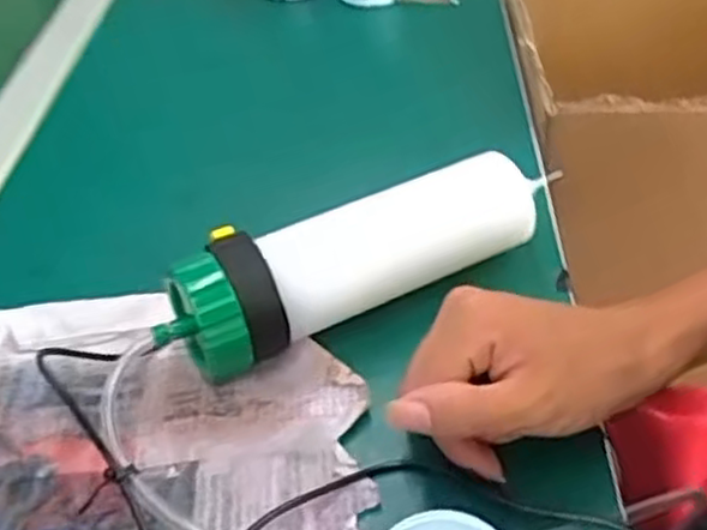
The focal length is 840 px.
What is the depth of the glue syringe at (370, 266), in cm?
43.4
